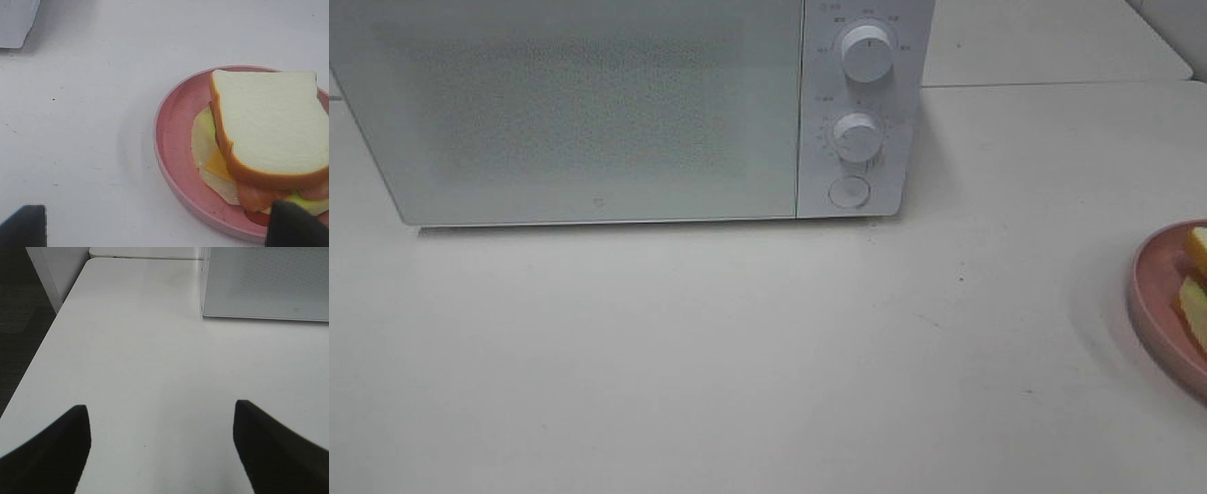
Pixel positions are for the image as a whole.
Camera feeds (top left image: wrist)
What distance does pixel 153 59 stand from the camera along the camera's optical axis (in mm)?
530

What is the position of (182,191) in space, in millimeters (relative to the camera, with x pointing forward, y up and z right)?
(388, -60, 15)

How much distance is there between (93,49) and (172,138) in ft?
0.560

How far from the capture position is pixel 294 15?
1.988 feet

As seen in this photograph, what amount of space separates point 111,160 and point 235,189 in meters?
0.126

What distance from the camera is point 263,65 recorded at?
1.753 ft

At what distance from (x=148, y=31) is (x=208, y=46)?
8.1 cm

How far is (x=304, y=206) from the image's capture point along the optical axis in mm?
379

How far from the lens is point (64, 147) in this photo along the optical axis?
0.439 meters

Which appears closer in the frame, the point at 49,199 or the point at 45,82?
the point at 49,199

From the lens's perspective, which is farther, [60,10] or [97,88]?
[60,10]

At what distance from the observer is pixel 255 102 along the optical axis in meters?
0.420

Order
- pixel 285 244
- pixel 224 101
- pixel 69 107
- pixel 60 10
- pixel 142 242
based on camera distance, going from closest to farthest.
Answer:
pixel 285 244, pixel 142 242, pixel 224 101, pixel 69 107, pixel 60 10

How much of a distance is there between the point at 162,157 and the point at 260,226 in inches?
4.27

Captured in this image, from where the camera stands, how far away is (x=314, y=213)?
381 millimetres

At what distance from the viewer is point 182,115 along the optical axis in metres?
0.462

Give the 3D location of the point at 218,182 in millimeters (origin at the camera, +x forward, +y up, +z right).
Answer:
(395, -54, 49)
